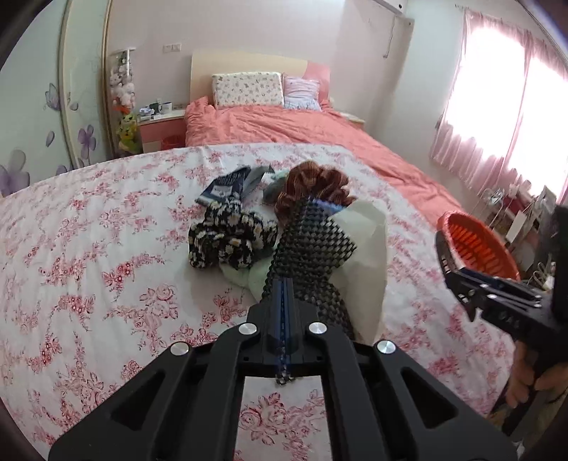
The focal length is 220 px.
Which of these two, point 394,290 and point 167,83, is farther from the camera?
point 167,83

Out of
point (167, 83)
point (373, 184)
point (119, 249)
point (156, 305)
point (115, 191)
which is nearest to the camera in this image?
point (156, 305)

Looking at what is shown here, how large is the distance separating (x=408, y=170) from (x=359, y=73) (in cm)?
189.5

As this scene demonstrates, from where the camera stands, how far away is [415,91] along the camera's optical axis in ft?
6.738

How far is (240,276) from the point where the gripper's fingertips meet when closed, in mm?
60

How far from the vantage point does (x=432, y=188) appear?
3.485 feet

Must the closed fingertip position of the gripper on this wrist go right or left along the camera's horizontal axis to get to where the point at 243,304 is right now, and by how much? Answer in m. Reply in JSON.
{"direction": "left", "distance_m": 0.032}

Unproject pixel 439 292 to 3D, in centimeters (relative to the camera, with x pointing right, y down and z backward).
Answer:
(19.0, 7.3, -20.8)

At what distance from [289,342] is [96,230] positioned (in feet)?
0.871

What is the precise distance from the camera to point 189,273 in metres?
0.186

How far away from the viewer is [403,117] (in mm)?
2373

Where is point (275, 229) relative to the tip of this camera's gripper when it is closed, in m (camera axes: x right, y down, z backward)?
(-0.006, -0.037, -0.061)

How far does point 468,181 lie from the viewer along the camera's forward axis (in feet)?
5.584

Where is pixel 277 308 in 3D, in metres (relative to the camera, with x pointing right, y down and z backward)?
(-0.002, 0.035, -0.095)

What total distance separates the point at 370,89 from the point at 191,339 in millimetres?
3267

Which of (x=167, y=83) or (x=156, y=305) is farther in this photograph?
(x=167, y=83)

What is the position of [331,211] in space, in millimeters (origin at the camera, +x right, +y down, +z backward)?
(45, -18, -198)

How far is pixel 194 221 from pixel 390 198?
316mm

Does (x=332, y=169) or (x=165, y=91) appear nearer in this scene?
(x=332, y=169)

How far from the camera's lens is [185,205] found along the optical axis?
10.04 inches

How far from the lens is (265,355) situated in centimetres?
7.1

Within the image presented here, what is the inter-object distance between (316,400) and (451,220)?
468 mm

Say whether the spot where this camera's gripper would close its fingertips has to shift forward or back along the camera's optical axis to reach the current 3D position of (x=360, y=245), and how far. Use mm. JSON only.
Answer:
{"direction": "forward", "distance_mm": 36}

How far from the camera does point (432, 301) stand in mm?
198

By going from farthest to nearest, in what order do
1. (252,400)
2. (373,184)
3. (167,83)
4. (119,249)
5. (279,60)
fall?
(279,60), (167,83), (373,184), (119,249), (252,400)

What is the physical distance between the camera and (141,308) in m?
0.149

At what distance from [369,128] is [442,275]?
3222 millimetres
